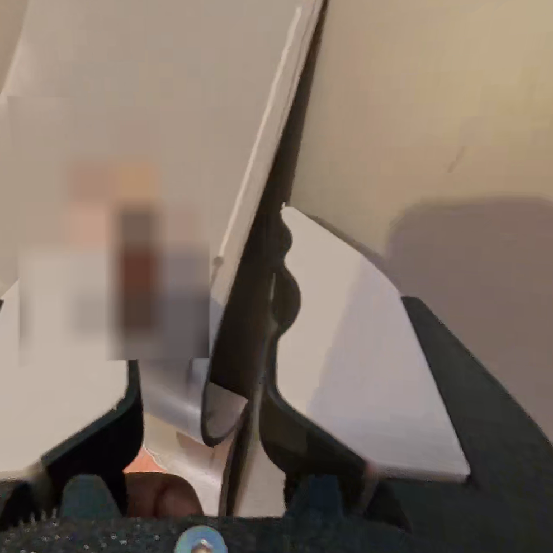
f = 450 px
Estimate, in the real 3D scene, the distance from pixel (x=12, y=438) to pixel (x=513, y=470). 7.1 cm
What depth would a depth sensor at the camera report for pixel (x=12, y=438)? 6.2 cm
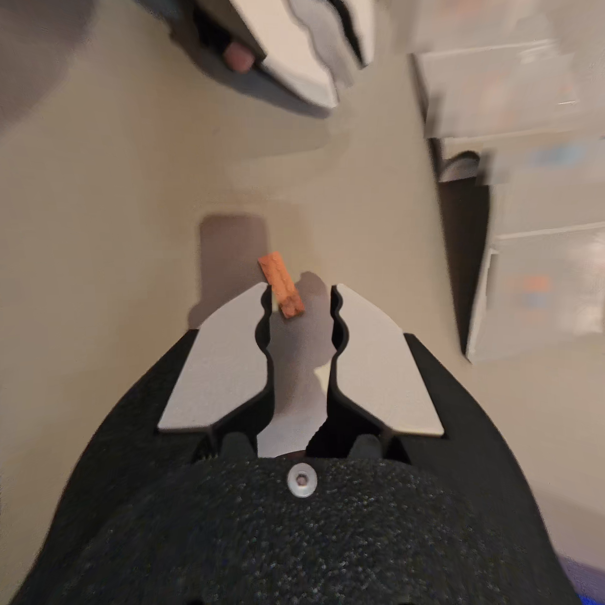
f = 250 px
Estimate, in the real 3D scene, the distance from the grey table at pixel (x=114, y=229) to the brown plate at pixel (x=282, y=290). 12.2 cm
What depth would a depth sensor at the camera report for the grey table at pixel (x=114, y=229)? 17.4 cm
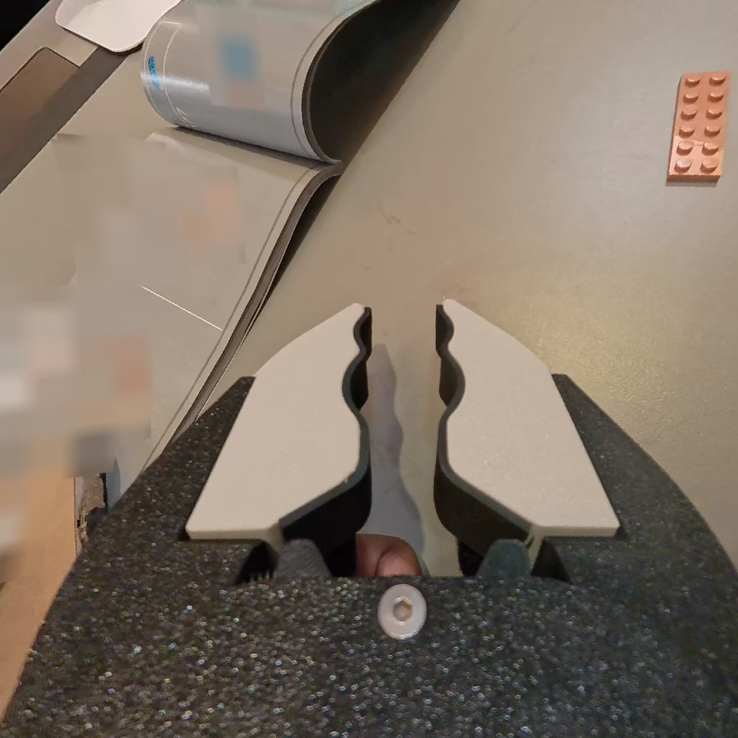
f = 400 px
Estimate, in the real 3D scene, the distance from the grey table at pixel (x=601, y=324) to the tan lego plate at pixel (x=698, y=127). 8.6 cm
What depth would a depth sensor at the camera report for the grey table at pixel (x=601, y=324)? 13.3 cm
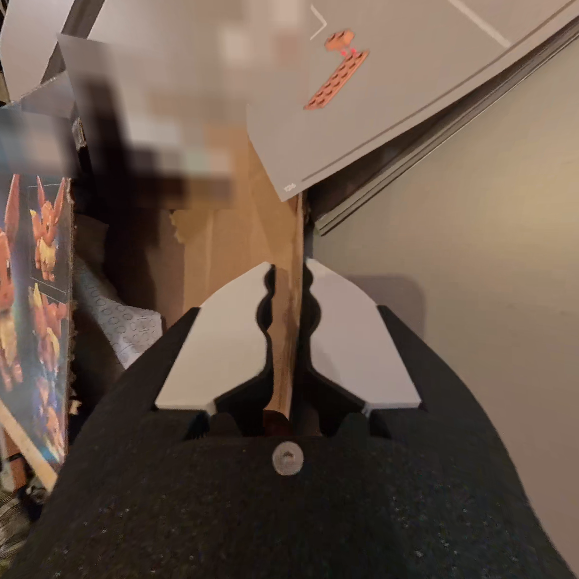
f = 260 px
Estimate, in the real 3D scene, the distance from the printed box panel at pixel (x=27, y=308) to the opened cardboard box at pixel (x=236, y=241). 14.7 cm
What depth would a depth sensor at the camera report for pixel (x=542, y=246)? 9.6 cm
